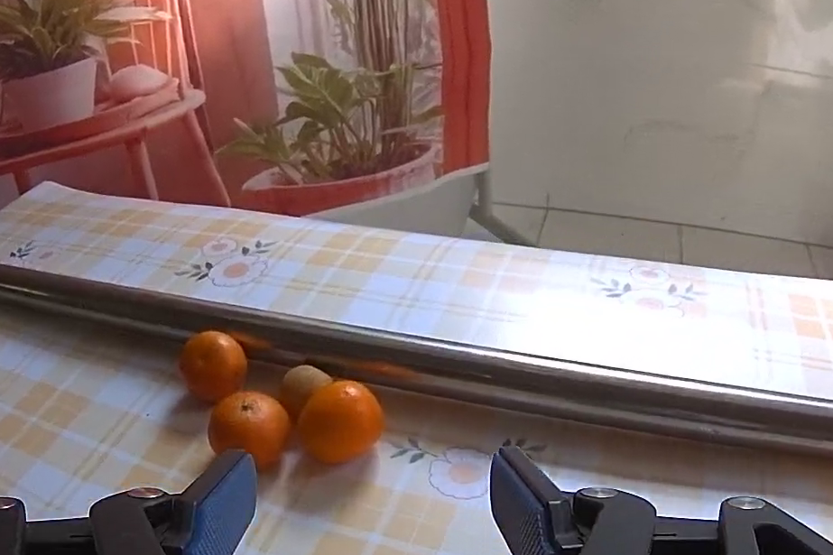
The orange at (x=341, y=420) width? In cm, please.
3.8 cm
How far away from the viewer does the orange at (x=341, y=420) sit? In cm, please.
29.0 cm
What's the spatial distance between the orange at (x=341, y=420) and the long metal pole at (x=502, y=379)? In cm, please.
7.6 cm
